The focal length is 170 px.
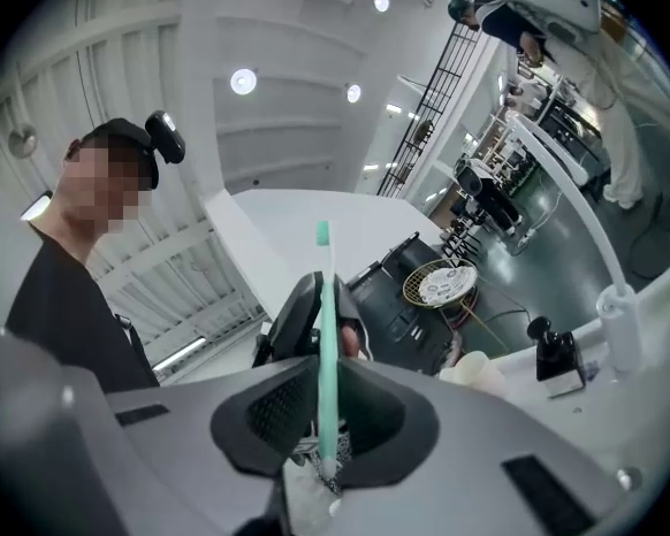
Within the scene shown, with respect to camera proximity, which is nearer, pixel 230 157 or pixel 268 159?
pixel 230 157

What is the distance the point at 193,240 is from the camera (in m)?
1.555

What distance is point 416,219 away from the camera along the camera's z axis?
343.5 centimetres

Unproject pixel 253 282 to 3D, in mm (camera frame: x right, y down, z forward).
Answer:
(-455, 79, 921)

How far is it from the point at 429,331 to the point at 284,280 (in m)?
1.112

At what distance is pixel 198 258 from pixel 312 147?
18.825ft

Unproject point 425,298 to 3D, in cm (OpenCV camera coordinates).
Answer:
(65.8, 21.8, 117.4)

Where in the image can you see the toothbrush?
(327, 315)

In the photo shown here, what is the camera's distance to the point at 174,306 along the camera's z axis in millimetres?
2132

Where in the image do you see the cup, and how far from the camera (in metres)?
(480, 369), 0.240 metres

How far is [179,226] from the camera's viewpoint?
56.58 inches

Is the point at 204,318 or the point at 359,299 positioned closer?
the point at 359,299

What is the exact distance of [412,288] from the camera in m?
1.320

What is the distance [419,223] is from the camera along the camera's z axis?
3.335 metres

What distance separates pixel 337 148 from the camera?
20.562 ft

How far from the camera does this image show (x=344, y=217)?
9.434 ft

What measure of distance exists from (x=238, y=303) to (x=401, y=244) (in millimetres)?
3196

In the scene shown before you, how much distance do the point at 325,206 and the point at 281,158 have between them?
3819 millimetres
